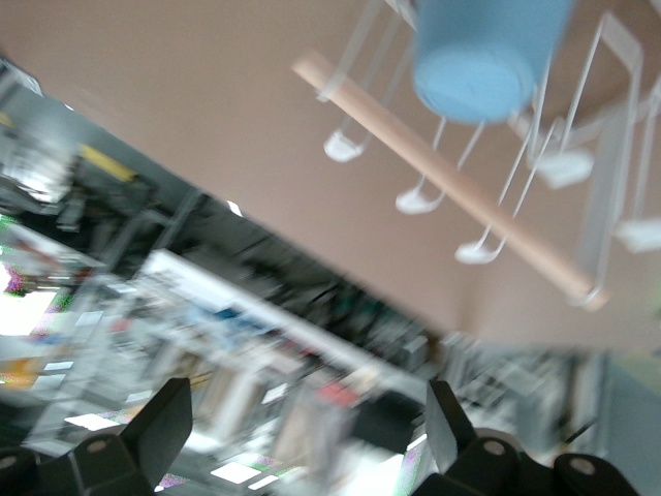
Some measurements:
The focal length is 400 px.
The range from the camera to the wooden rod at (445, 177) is 21 cm.
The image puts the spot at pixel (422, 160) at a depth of 21 cm.
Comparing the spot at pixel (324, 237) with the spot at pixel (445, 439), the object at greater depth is the spot at pixel (324, 237).
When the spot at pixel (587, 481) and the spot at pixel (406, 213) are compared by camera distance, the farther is the spot at pixel (406, 213).
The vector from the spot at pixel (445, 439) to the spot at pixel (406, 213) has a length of 50 cm.
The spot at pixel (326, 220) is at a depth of 74 cm.
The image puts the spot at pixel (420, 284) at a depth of 83 cm.
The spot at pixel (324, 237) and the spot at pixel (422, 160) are 60 cm apart.
